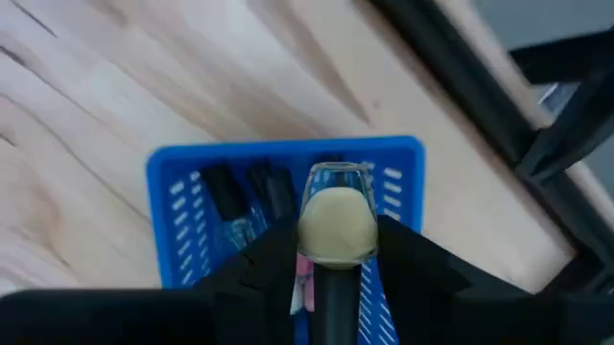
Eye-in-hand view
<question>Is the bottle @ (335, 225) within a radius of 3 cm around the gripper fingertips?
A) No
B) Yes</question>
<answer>B</answer>
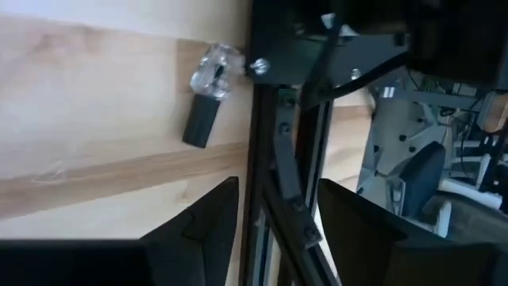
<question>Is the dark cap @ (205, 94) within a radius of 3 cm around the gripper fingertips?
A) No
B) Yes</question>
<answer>A</answer>
